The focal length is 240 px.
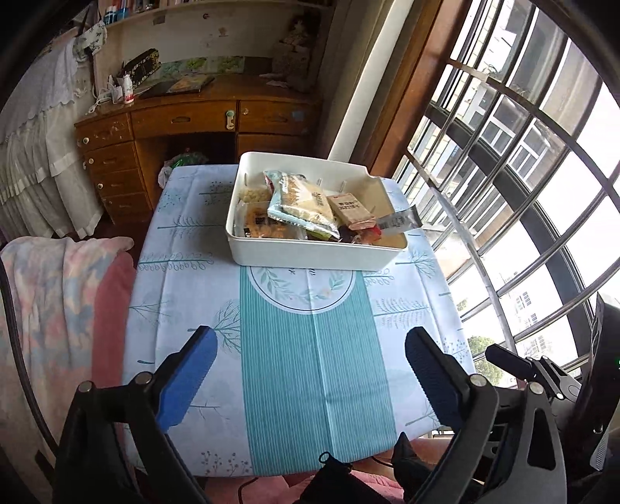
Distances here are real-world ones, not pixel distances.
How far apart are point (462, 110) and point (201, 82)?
0.973m

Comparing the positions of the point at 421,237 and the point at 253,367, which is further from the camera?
the point at 421,237

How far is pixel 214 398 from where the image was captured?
0.882 ft

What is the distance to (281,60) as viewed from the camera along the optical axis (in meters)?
0.921

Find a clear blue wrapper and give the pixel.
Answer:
(305, 205)

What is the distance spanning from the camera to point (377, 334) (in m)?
0.377

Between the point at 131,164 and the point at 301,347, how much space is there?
3.745ft

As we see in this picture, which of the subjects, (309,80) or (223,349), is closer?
(223,349)

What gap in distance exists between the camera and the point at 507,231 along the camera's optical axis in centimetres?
40.1

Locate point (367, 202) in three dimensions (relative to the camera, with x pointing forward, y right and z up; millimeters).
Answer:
(553, 145, 144)

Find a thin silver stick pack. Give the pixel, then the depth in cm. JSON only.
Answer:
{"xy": [399, 223], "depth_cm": 40.3}

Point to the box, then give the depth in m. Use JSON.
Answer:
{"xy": [310, 254], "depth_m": 0.372}

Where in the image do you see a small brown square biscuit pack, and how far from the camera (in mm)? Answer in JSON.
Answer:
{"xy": [350, 211], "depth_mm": 439}

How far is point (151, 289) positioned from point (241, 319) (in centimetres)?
16.5

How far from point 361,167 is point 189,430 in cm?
59.6

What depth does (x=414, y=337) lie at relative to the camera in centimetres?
9.6

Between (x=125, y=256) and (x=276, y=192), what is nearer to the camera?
(x=276, y=192)

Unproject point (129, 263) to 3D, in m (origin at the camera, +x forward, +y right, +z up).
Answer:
(0.606, -0.569, -0.005)

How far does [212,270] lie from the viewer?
38.1cm

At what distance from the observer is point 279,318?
36.2 centimetres

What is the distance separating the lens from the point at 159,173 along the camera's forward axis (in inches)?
43.70

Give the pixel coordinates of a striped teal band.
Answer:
(314, 372)
